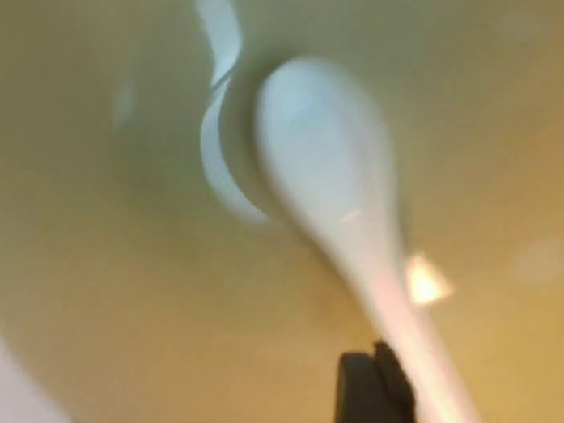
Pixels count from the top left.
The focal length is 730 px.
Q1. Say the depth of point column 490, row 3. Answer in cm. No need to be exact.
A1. 24 centimetres.

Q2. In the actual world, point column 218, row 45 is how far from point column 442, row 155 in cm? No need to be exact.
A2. 9 centimetres.

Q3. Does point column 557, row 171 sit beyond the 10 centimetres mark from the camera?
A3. Yes.

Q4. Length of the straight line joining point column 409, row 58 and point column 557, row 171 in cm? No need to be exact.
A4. 6 centimetres.

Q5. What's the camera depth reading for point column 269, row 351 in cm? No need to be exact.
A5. 27 centimetres.

